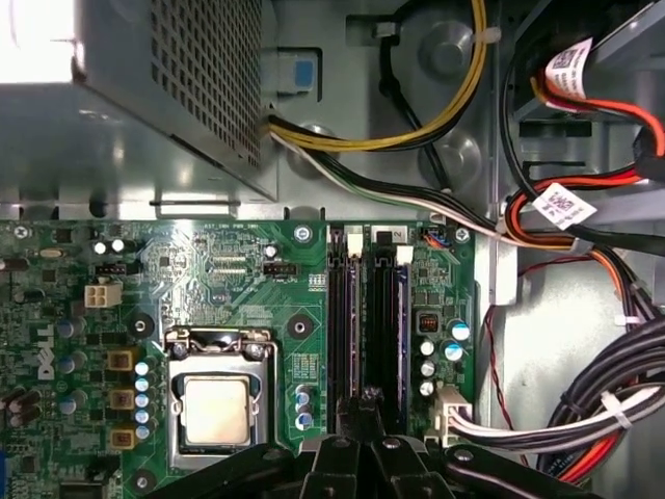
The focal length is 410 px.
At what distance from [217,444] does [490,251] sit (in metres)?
0.15

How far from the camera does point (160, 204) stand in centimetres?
19.4

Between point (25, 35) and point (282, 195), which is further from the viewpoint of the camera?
point (282, 195)

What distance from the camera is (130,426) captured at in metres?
0.19

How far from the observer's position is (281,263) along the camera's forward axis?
190 millimetres

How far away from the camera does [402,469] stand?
93 mm

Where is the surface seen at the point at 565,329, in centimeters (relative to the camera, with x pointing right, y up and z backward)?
(11.6, -3.7, -20.2)

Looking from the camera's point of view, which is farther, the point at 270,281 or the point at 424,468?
the point at 270,281

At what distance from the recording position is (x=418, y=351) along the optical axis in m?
0.18

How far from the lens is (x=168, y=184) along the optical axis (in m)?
0.14

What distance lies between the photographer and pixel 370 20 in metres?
0.20

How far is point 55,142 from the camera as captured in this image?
0.08 meters

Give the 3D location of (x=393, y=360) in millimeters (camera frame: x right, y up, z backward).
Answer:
(26, -46, -177)

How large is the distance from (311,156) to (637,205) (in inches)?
4.63

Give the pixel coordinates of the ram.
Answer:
[345,323]

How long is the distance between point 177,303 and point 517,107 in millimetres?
181

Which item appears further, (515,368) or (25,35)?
(515,368)

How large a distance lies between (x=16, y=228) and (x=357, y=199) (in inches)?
6.40

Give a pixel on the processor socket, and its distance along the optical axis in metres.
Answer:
(216, 406), 0.186 metres
